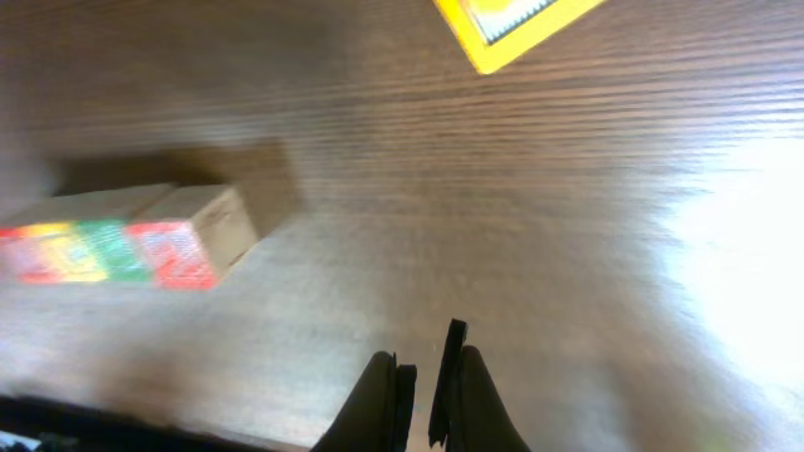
- Measured side to side, is the block at column 194, row 234 larger than 3in?
= no
- I want to know how far the block at column 194, row 234 is from the camera. (in inches) Leave out the unit.
= 5.7
